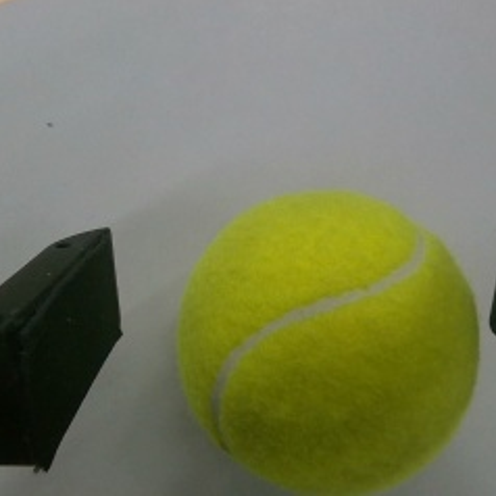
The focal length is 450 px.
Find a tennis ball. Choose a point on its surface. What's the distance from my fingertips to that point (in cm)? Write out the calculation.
Where the fingertips would meet: pixel (299, 254), depth ≈ 11.2 cm
Tennis ball: pixel (328, 319), depth ≈ 7.6 cm
Forward = object depth − fingertip depth = 7.6 − 11.2 = -3.6 cm
Right of the fingertips ≈ 0.2 cm
Down from the fingertips ≈ 1.0 cm
Straight-line distance = √(forward² + right² + down²) = √((-3.6)² + 0.2² + 1.0²) = 3.7 cm
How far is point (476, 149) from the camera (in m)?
0.177
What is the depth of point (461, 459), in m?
0.135
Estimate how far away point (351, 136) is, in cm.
16.8
